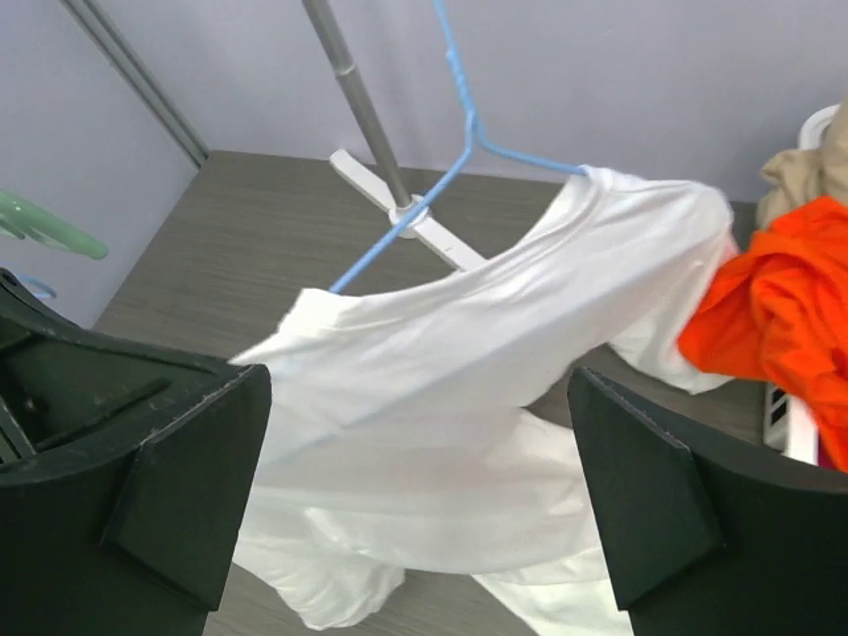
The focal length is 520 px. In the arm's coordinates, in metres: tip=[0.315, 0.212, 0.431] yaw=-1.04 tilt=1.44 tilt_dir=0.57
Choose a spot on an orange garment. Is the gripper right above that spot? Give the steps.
Orange garment: at (770, 321)
Where the gripper would land: (524, 563)
Offset right in the picture ~ 0.203 m
Offset up in the picture ~ 0.137 m
Picture right, in the arm's axes = (cos(yaw), sin(yaw)) = (cos(-1.04), sin(-1.04)) = (0.506, -0.862)
Picture up, in the arm's axes = (-sin(yaw), cos(yaw)) = (0.862, 0.506)
Move = offset right * picture right + offset up * picture up = 0.203 * (0.506, -0.862) + 0.137 * (0.862, 0.506) = (0.221, -0.106) m
Target = tip + move = (0.315, 0.212) + (0.221, -0.106) = (0.536, 0.106) m
Distance to move = sqrt(0.221**2 + (-0.106)**2) = 0.245 m
Lined up (within 0.02 m)? 0.245 >= 0.02, so no
